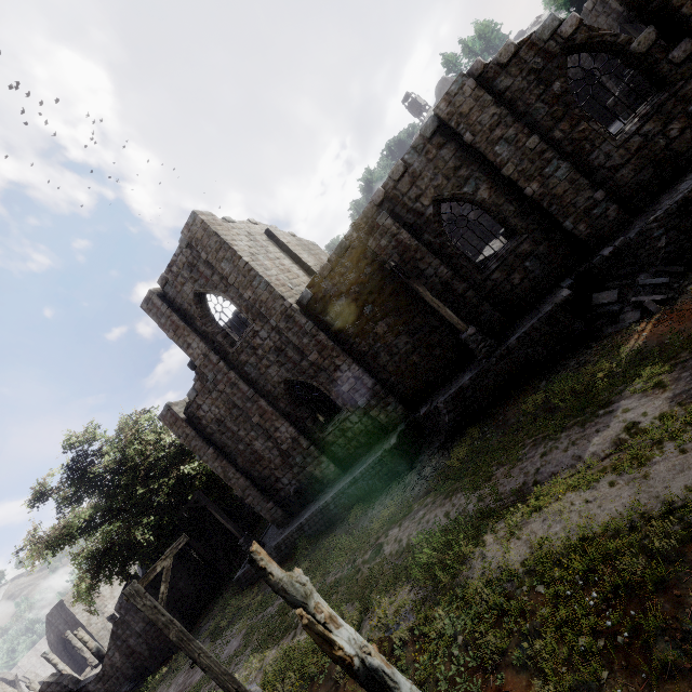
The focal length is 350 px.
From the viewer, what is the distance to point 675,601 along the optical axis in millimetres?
4227

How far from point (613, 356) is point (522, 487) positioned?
4.10m

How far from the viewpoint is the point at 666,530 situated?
15.9 ft

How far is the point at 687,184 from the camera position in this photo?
31.1 feet

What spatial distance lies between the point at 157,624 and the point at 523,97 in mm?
17148

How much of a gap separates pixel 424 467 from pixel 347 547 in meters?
3.84

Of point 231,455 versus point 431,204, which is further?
point 231,455

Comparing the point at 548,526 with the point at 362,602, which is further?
the point at 362,602

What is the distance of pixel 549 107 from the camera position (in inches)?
424

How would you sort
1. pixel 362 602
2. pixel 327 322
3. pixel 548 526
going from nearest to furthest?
pixel 548 526 < pixel 362 602 < pixel 327 322

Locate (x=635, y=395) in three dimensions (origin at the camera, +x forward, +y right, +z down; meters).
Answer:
(7.15, 5.98, 1.02)

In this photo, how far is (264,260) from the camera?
56.0 ft

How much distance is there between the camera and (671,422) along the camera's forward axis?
6074 mm

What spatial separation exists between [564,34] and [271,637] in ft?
67.9

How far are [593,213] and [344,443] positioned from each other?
13.0 m

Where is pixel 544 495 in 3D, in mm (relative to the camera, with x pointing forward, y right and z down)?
(7023, 4028, 3040)

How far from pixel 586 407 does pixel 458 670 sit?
5942 mm

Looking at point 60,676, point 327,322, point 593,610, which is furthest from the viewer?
point 60,676

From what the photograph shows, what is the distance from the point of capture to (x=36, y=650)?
210 ft

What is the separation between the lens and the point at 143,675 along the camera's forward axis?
21422mm

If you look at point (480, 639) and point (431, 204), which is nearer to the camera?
point (480, 639)

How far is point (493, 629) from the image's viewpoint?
578 centimetres

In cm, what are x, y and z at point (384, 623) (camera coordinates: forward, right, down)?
(788, 87, 632)
